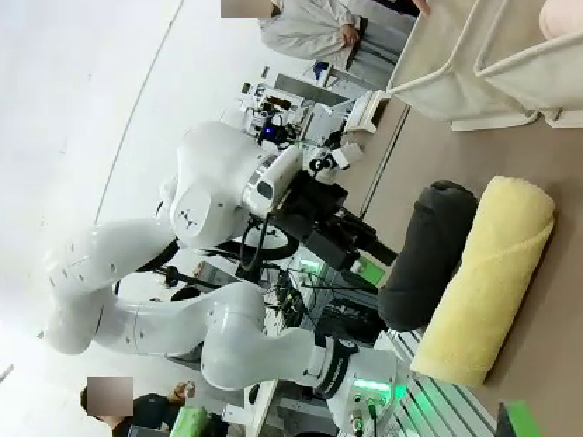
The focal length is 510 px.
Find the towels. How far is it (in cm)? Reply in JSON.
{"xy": [489, 295], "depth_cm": 48.5}
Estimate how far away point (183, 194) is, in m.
0.652
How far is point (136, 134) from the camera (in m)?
4.125
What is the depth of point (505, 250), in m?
0.476
